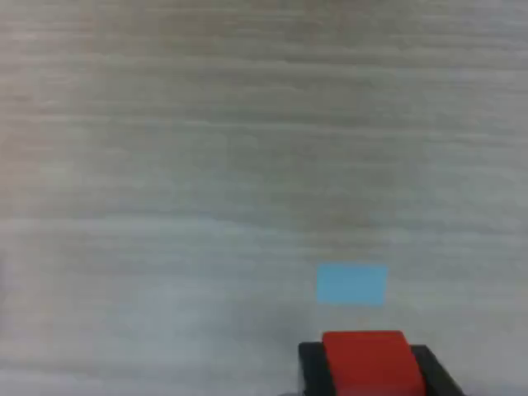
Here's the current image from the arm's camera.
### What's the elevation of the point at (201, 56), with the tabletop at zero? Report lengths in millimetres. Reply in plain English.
The point at (201, 56) is 0 mm above the tabletop.

